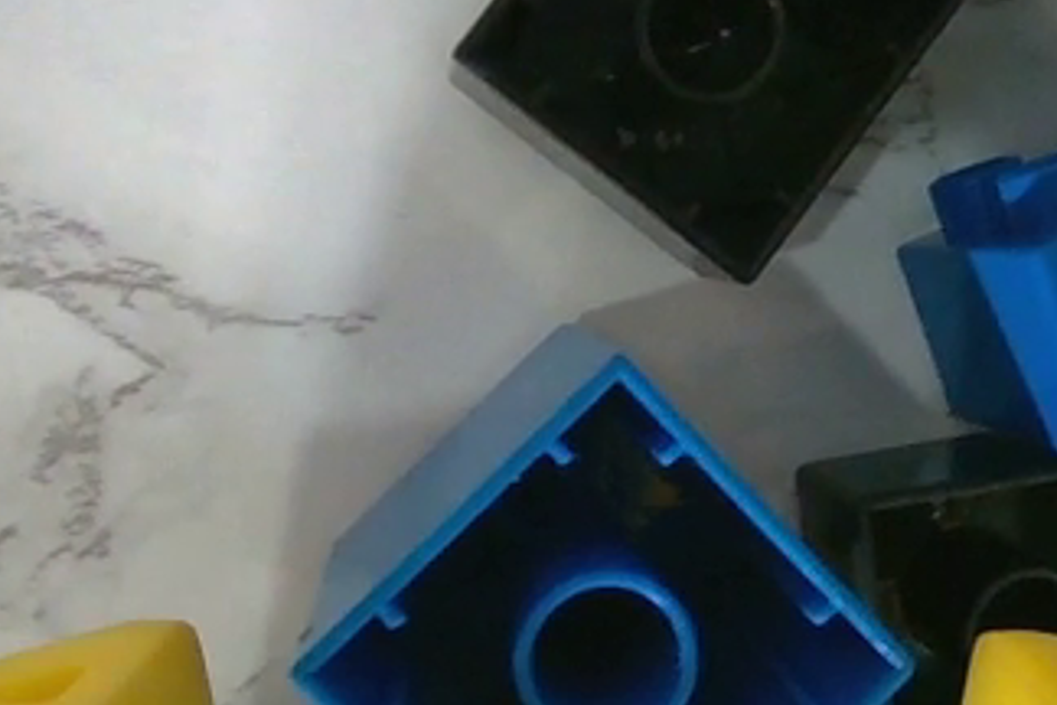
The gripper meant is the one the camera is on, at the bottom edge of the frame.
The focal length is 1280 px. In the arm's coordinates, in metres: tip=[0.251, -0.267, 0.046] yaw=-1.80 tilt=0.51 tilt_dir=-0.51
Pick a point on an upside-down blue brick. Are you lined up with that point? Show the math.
Upside-down blue brick: at (598, 644)
Going straight down, the gripper lands at: (589, 692)
Gap right in the image ≈ 0.002 m
Gap up in the image ≈ 0.001 m
Image right, in the arm's axes = (cos(yaw), sin(yaw)) = (cos(-1.80), sin(-1.80)) = (-0.227, -0.974)
Image up, in the arm's axes = (-sin(yaw), cos(yaw)) = (0.974, -0.227)
Move = gap right * image right + gap up * image up = 0.002 * (-0.227, -0.974) + 0.001 * (0.974, -0.227) = (0.001, -0.002) m
Goal = tip + move = (0.251, -0.267) + (0.001, -0.002) = (0.252, -0.269) m
Distance to move = sqrt(0.001^2 + (-0.002)^2) = 0.002 m
Lined up (within 0.02 m)? 0.002 < 0.02, so yes
